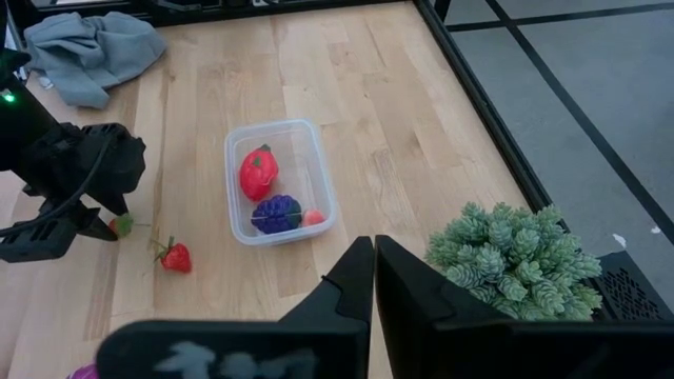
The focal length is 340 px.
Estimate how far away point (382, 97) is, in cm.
56.3
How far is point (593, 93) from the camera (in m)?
1.807
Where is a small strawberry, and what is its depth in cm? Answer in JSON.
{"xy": [174, 254], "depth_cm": 39.0}
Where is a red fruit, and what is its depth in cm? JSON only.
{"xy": [258, 173], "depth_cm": 42.7}
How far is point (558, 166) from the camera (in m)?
1.544
